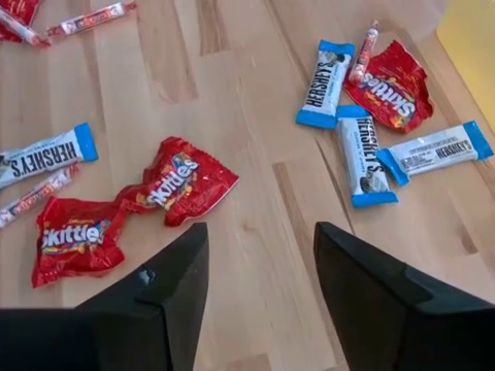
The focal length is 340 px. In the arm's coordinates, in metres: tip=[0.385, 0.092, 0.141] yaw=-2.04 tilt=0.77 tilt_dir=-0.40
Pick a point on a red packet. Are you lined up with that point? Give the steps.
Red packet: at (390, 93)
Spot straight below the gripper: (265, 289)
Gap right in the image: about 0.117 m
Gap up in the image: about 0.166 m
Image right, in the arm's axes = (cos(yaw), sin(yaw)) = (cos(-2.04), sin(-2.04)) = (-0.452, -0.892)
Image up, in the arm's axes = (-sin(yaw), cos(yaw)) = (0.892, -0.452)
Move = gap right * image right + gap up * image up = 0.117 * (-0.452, -0.892) + 0.166 * (0.892, -0.452) = (0.095, -0.179) m
Goal = tip + move = (0.385, 0.092) + (0.095, -0.179) = (0.480, -0.087) m
Length of the move = sqrt(0.095^2 + (-0.179)^2) = 0.203 m
Lined up (within 0.02 m)? 0.203 >= 0.02, so no
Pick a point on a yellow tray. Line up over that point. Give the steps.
Yellow tray: at (489, 29)
Spot straight below the gripper: (265, 289)
Gap right in the image: about 0.187 m
Gap up in the image: about 0.195 m
Image right, in the arm's axes = (cos(yaw), sin(yaw)) = (cos(-2.04), sin(-2.04)) = (-0.452, -0.892)
Image up, in the arm's axes = (-sin(yaw), cos(yaw)) = (0.892, -0.452)
Move = gap right * image right + gap up * image up = 0.187 * (-0.452, -0.892) + 0.195 * (0.892, -0.452) = (0.089, -0.255) m
Goal = tip + move = (0.385, 0.092) + (0.089, -0.255) = (0.474, -0.163) m
Length of the move = sqrt(0.089^2 + (-0.255)^2) = 0.270 m
Lined up to begin with (within 0.02 m)? 0.270 >= 0.02, so no
